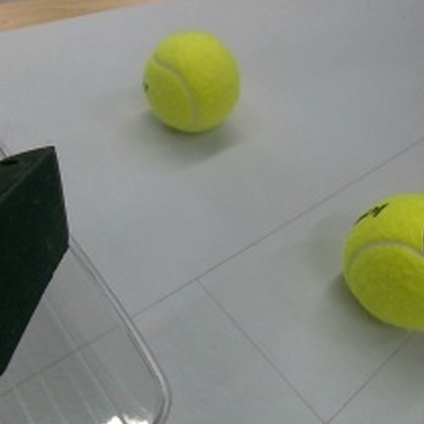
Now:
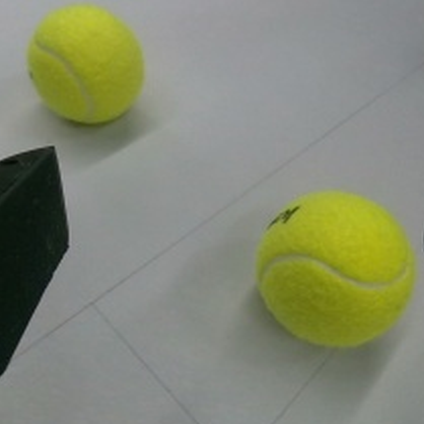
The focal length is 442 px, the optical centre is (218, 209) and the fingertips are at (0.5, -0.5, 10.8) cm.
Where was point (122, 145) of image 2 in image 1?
[215, 152]
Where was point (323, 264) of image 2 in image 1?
[412, 249]
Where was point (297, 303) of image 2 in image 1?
[386, 283]
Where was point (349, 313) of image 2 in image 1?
out of view
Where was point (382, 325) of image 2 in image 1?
out of view
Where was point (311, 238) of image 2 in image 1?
[401, 227]
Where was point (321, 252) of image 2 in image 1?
[410, 239]
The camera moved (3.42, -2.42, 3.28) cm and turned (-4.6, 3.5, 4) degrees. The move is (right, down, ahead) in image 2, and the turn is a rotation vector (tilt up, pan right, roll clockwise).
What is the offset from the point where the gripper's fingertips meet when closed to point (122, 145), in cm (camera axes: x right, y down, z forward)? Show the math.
Match in image 1: (215, 152)
Lens distortion: small
With the camera's turn undone = (215, 152) rotated by (4.6, -3.5, -4) degrees = (182, 117)
Parallax in x = 182 - 122 = 60 px
Pixels from centre = 182 - 218 = -36 px
Depth = (focal length × move right - pixels from centre × move ahead) / parallax = (442 × 3.42 - (-36) × 3.28) / 60 = (1511.64 - (-118.08)) / 60 = 1629.72 / 60 = 27.2 cm
Right of the camera = (x - centre x) × depth / focal length = (122 - 218) × 27.2 / 442 = -5.9 cm
Down from the camera = (y - centre y) × depth / focal length = (145 - 209) × 27.2 / 442 = -3.9 cm
Offset = (right, down, depth) - fingertips = (-5.9, -3.9, 27.2) - (0.5, -0.5, 10.8) = (-6.4, -3.4, 16.4) cm
Between the fingers? no
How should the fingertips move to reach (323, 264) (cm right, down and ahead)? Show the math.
Match in image 1: (412, 249)
Lens distortion: small
With the camera's turn undone = (412, 249) rotated by (4.6, -3.5, -4) degrees = (381, 201)
Parallax in y = 201 - 264 = -63 px
Pixels from centre = 201 - 209 = -8 px
Depth = (focal length × move down - pixels from centre × move ahead) / parallax = (442 × (-2.42) - (-8) × 3.28) / (-63) = (-1069.64 - (-26.24)) / (-63) = -1043.4 / (-63) = 16.6 cm
Right of the camera = (x - centre x) × depth / focal length = (323 - 218) × 16.6 / 442 = 3.9 cm
Down from the camera = (y - centre y) × depth / focal length = (264 - 209) × 16.6 / 442 = 2.1 cm
Offset = (right, down, depth) - fingertips = (3.9, 2.1, 16.6) - (0.5, -0.5, 10.8) = (3.4, 2.6, 5.8) cm
Between the fingers? no
